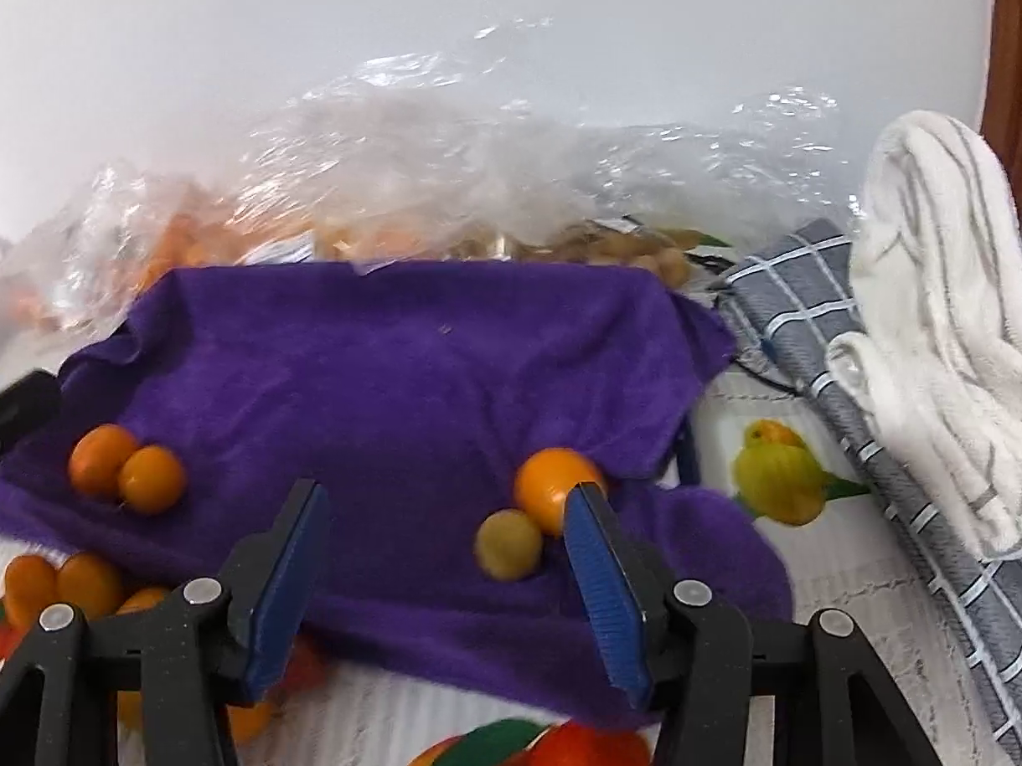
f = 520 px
breadth of the yellowish fruit seen at (508, 541) (mm): 25
estimated depth of the yellowish fruit seen at (508, 541) (mm): 172
